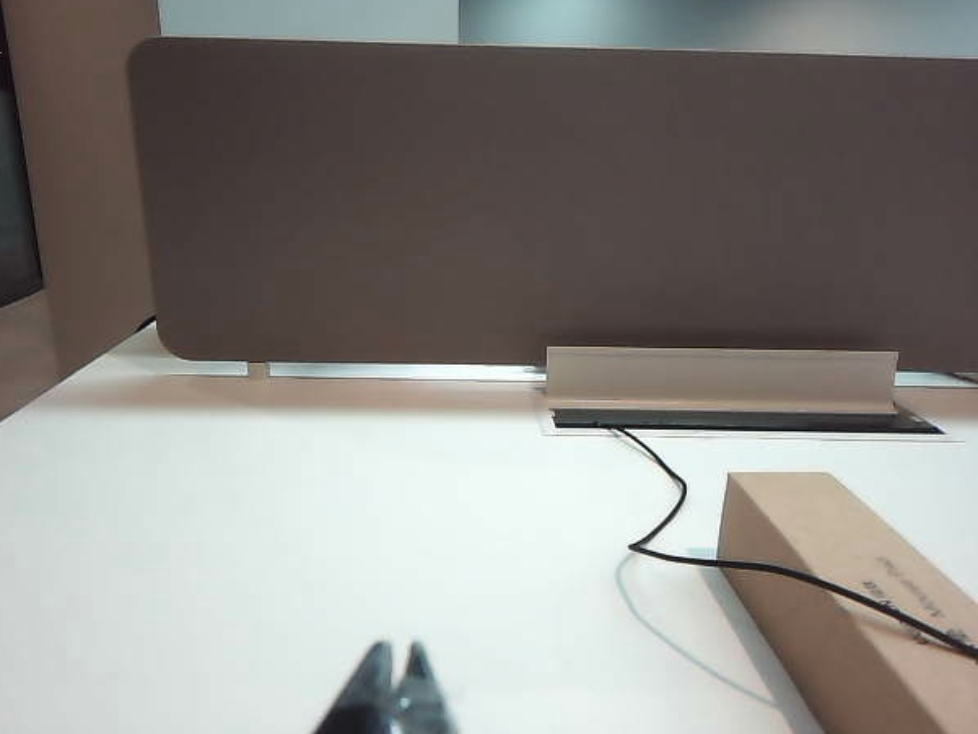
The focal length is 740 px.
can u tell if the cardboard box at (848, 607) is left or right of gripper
right
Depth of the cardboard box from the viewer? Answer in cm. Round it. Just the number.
34
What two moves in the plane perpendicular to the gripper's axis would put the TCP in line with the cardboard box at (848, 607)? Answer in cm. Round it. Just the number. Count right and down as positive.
18, 18
